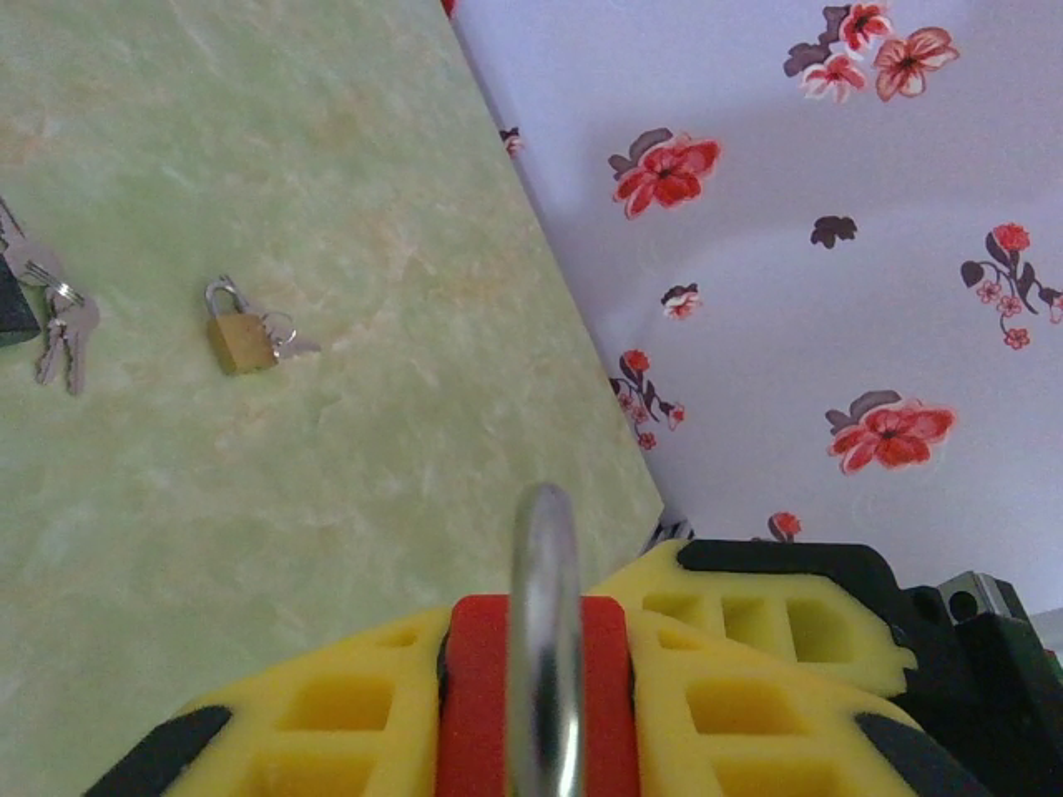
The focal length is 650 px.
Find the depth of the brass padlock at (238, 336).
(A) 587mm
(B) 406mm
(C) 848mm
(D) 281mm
D

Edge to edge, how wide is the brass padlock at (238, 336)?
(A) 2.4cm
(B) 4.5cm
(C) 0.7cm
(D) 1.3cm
A

